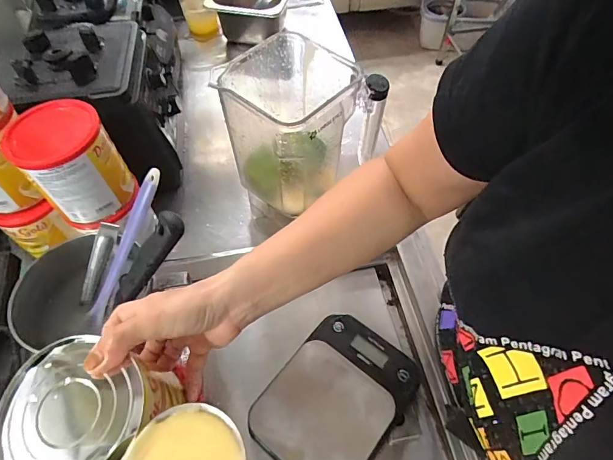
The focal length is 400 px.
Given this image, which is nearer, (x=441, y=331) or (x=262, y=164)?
(x=441, y=331)

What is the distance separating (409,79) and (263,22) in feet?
4.60

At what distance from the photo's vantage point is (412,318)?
57.0 cm

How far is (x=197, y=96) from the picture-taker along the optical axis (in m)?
0.83

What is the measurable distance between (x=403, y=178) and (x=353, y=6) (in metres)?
2.03

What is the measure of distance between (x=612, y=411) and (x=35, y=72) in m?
0.69

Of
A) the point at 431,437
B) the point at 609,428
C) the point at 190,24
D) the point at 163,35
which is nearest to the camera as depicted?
the point at 609,428

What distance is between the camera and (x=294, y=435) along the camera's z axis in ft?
1.55

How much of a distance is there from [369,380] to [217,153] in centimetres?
46.1

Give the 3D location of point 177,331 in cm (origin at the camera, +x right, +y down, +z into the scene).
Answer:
(-9.5, 7.5, 29.8)

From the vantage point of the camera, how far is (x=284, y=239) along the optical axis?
0.34 m

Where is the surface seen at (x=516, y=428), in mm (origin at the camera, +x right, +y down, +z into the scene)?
(124, 117, 243)

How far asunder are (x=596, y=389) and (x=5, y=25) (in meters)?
1.10

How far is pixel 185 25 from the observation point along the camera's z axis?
0.94 m

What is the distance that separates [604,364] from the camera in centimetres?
20.8

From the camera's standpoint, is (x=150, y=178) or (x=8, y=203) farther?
(x=8, y=203)

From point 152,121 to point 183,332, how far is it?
39.2 centimetres

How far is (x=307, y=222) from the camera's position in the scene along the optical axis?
0.35m

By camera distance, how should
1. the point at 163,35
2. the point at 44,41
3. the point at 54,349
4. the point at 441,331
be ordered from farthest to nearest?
1. the point at 163,35
2. the point at 44,41
3. the point at 441,331
4. the point at 54,349

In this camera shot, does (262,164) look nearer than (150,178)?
No

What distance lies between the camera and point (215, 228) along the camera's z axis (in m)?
0.64

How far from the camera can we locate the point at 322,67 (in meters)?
0.52

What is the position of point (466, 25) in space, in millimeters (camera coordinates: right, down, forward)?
(784, -1008, 1988)
